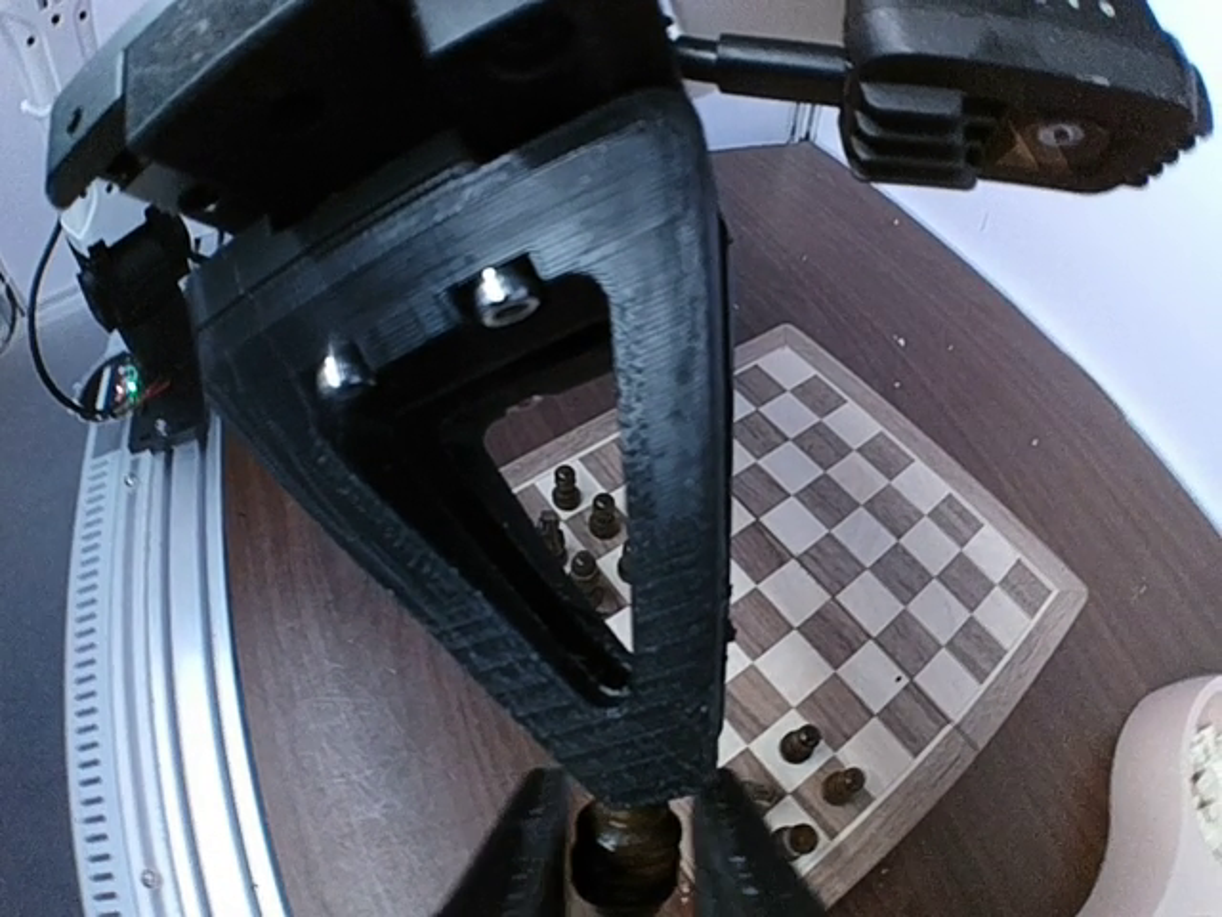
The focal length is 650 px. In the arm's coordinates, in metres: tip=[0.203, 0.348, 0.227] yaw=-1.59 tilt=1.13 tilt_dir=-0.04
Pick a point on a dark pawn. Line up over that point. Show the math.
Dark pawn: at (566, 495)
Where the gripper would land: (630, 798)
Offset right in the image ≈ -0.025 m
Offset up in the image ≈ 0.193 m
Image right, in the arm's axes = (cos(yaw), sin(yaw)) = (cos(-1.59), sin(-1.59)) = (-0.019, -1.000)
Image up, in the arm's axes = (-sin(yaw), cos(yaw)) = (1.000, -0.019)
Move = offset right × image right + offset up × image up = -0.025 × (-0.019, -1.000) + 0.193 × (1.000, -0.019) = (0.193, 0.021) m
New position = tip + move = (0.203, 0.348) + (0.193, 0.021) = (0.396, 0.369) m
Distance to move = √(0.193² + 0.021²) = 0.194 m
Lined up before the move (within 0.02 m)? 0.194 ≥ 0.02, so no
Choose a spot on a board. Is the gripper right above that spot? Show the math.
Board: at (902, 610)
Where the gripper would land: (630, 798)
Offset right in the image ≈ 0.157 m
Offset up in the image ≈ 0.125 m
Image right, in the arm's axes = (cos(yaw), sin(yaw)) = (cos(-1.59), sin(-1.59)) = (-0.019, -1.000)
Image up, in the arm's axes = (-sin(yaw), cos(yaw)) = (1.000, -0.019)
Move = offset right × image right + offset up × image up = 0.157 × (-0.019, -1.000) + 0.125 × (1.000, -0.019) = (0.122, -0.159) m
New position = tip + move = (0.203, 0.348) + (0.122, -0.159) = (0.325, 0.189) m
Distance to move = √(0.122² + (-0.159)²) = 0.200 m
Lined up (within 0.02 m)? 0.200 ≥ 0.02, so no
